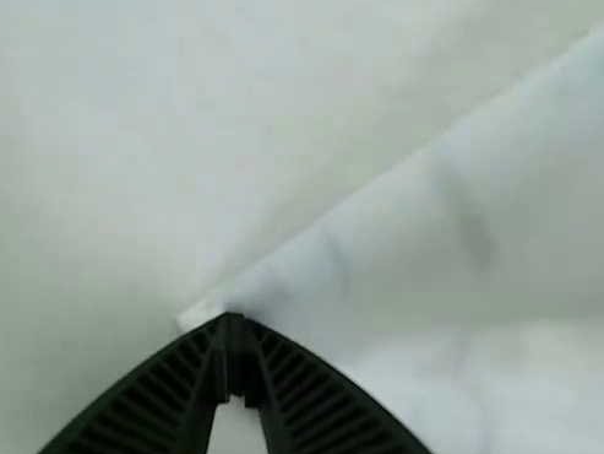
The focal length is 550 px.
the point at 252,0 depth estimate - 10.3 cm
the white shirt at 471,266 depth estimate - 11.9 cm
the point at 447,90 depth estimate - 10.8 cm
